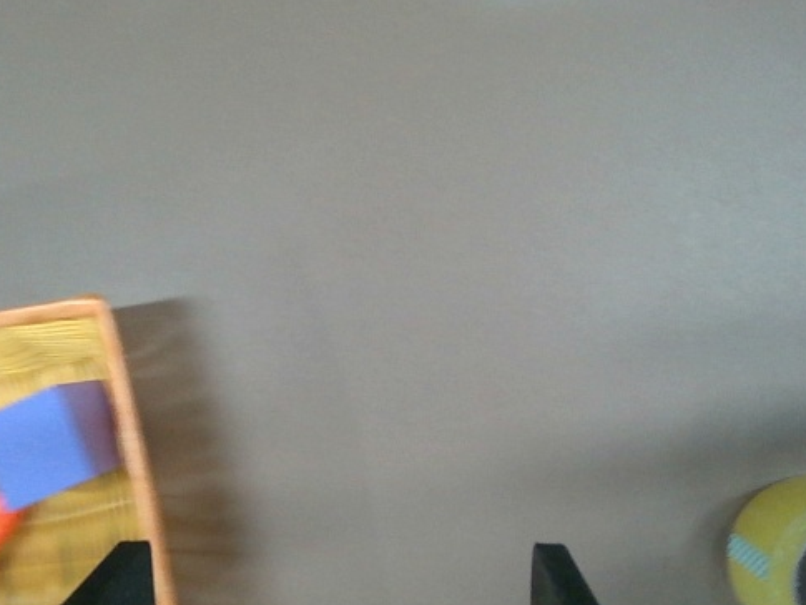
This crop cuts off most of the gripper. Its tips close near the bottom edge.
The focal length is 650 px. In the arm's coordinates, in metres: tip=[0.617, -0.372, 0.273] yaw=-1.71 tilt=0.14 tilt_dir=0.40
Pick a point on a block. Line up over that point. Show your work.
Block: at (40, 439)
Spot straight below the gripper: (396, 443)
Offset right in the picture ≈ -0.211 m
Offset up in the picture ≈ 0.011 m
Picture right, in the arm's axes = (cos(yaw), sin(yaw)) = (cos(-1.71), sin(-1.71)) = (-0.139, -0.990)
Picture up, in the arm's axes = (-sin(yaw), cos(yaw)) = (0.990, -0.139)
Move = offset right × picture right + offset up × picture up = -0.211 × (-0.139, -0.990) + 0.011 × (0.990, -0.139) = (0.040, 0.207) m
Target = tip + move = (0.617, -0.372) + (0.040, 0.207) = (0.657, -0.165) m
Distance to move = √(0.040² + 0.207²) = 0.211 m
Lined up already (within 0.02 m)? 0.211 ≥ 0.02, so no
